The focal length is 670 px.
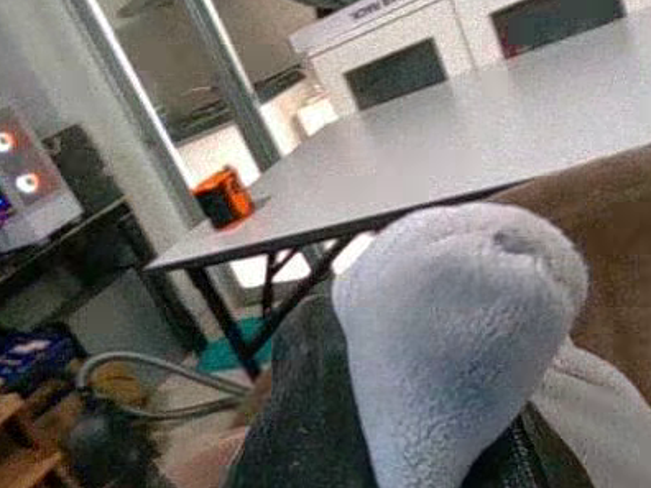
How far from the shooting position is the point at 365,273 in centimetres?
7.0

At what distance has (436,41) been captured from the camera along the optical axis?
4.401 ft

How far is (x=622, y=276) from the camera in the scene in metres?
0.55

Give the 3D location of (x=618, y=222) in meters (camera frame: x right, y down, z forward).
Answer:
(0.247, -0.018, 0.558)

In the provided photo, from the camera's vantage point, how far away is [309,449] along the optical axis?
0.06 meters

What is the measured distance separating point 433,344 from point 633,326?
535 mm

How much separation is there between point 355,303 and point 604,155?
0.67 meters

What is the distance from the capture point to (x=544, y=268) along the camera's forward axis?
61mm

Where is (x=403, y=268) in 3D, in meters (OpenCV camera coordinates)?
(0.008, 0.002, 0.064)

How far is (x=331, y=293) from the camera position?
0.08m

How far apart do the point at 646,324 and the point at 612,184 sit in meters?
0.13

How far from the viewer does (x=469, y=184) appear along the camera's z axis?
0.77m

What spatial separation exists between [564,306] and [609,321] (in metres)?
0.53

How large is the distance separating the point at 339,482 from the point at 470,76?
4.282ft

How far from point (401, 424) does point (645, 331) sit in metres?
0.53

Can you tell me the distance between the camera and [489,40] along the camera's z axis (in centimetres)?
129.0

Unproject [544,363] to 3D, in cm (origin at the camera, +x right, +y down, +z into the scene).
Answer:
(2.1, 1.1, 6.2)

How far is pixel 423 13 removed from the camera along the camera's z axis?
4.365ft
